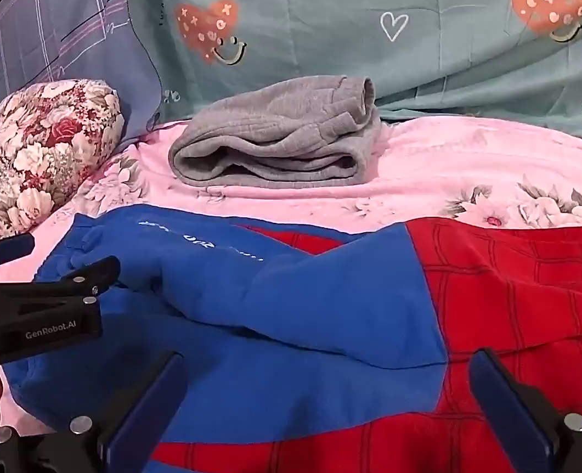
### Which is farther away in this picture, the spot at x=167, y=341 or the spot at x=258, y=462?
Of the spot at x=167, y=341 and the spot at x=258, y=462, the more remote from the camera is the spot at x=167, y=341.

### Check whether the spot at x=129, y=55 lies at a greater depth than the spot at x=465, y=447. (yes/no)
Yes.

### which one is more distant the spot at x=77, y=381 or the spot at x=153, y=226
Of the two, the spot at x=77, y=381 and the spot at x=153, y=226, the farther is the spot at x=153, y=226.

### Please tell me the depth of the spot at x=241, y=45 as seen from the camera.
The distance from the camera to the spot at x=241, y=45 is 530 millimeters.

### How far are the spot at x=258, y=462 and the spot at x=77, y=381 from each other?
distance from the spot at x=258, y=462 to the spot at x=77, y=381 is roughly 155 millimeters

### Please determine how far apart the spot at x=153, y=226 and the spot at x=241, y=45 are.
distance from the spot at x=153, y=226 to the spot at x=241, y=45 is roughly 395 millimeters

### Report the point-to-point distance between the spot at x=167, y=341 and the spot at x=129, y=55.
The distance from the spot at x=167, y=341 to the spot at x=129, y=55 is 616 millimeters.

